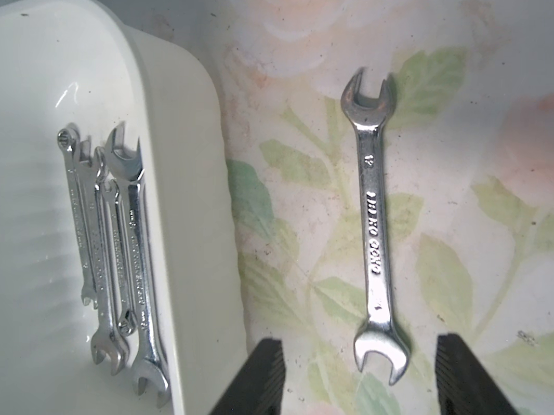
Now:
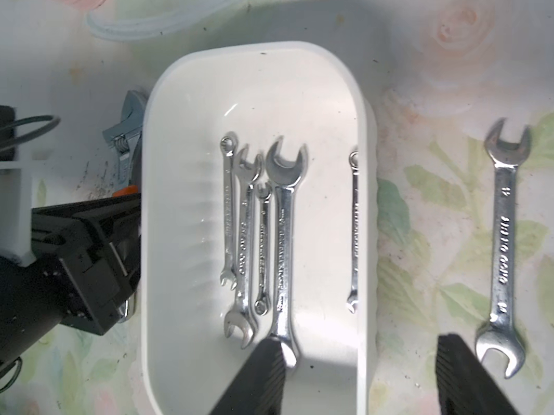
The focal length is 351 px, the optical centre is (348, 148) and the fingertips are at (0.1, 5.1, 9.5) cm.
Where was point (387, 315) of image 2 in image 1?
[261, 322]
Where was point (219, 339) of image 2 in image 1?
[88, 367]
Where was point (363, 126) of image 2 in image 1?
[144, 97]
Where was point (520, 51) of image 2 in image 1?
out of view
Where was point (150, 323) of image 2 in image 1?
out of view
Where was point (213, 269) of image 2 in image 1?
[70, 288]
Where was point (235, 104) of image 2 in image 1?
[66, 89]
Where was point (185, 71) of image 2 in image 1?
out of view
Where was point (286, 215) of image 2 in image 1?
[136, 216]
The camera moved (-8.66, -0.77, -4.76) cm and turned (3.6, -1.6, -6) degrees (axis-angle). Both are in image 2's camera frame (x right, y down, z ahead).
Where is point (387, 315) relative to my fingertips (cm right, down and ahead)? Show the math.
In image 1: (261, 322)
Lens distortion: small
Corrected for the turn = (261, 322) rotated by (-3.6, 1.6, 6) degrees = (249, 339)
Shift in x = 249 - 387 = -138 px
Pixels from centre = 249 - 348 = -99 px
Depth = (focal length * move right - pixels from centre * move ahead) / shift = (351 * (-8.66) - (-99) * (-4.76)) / (-138) = (-3039.66 - 471.24) / (-138) = -3510.9 / (-138) = 25.4 cm
Right of the camera ~ 2.8 cm
Down from the camera ~ 11.3 cm
Offset = (right, down, depth) - fingertips = (2.8, 11.3, 25.4) - (0.1, 5.1, 9.5) = (2.7, 6.2, 15.9) cm
If I closed now, would that point be between the fingertips? no
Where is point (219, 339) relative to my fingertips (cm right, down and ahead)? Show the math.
In image 1: (88, 367)
Lens distortion: small
Corrected for the turn = (88, 367) rotated by (-3.6, 1.6, 6) degrees = (70, 365)
Shift in x = 70 - 219 = -149 px
Pixels from centre = 70 - 348 = -278 px
Depth = (focal length * move right - pixels from centre * move ahead) / shift = (351 * (-8.66) - (-278) * (-4.76)) / (-149) = (-3039.66 - 1323.28) / (-149) = -4362.94 / (-149) = 29.3 cm
Right of the camera ~ -10.8 cm
Down from the camera ~ 14.9 cm
Offset = (right, down, depth) - fingertips = (-10.8, 14.9, 29.3) - (0.1, 5.1, 9.5) = (-10.9, 9.8, 19.8) cm
If I closed now, would that point be between the fingertips? no
